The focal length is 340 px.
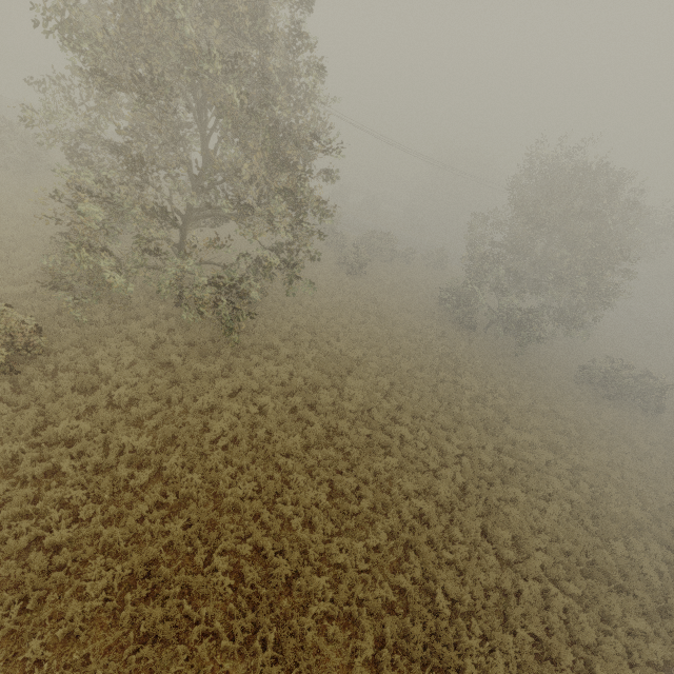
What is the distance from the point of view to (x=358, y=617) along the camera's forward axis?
900 cm

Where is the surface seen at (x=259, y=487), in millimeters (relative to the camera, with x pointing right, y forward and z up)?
(-2566, 11172, -4975)

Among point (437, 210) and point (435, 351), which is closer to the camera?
point (435, 351)

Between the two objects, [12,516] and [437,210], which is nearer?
[12,516]

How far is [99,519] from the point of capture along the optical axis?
8742mm

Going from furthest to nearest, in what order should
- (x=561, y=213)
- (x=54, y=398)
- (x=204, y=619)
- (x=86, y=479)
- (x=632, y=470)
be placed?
(x=561, y=213) > (x=632, y=470) > (x=54, y=398) > (x=86, y=479) > (x=204, y=619)

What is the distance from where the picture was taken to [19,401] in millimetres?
10445

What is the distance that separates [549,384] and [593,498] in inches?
420

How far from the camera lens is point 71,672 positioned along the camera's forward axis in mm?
6633

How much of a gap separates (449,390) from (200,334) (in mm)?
13834

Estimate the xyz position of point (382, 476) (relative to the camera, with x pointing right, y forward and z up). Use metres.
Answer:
(1.75, 12.90, -5.34)

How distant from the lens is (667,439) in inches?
1002

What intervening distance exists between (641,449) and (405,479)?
65.6 feet

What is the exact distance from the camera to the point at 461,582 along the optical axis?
10992mm

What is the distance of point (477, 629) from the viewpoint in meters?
9.95

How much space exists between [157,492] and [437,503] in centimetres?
1000

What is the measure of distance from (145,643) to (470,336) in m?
27.1

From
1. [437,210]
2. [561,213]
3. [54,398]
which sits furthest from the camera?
[437,210]

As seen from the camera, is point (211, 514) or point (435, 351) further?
point (435, 351)

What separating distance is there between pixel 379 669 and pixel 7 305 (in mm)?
14634

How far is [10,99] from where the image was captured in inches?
1318

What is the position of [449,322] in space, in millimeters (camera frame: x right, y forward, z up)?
(9366, 28141, 1187)
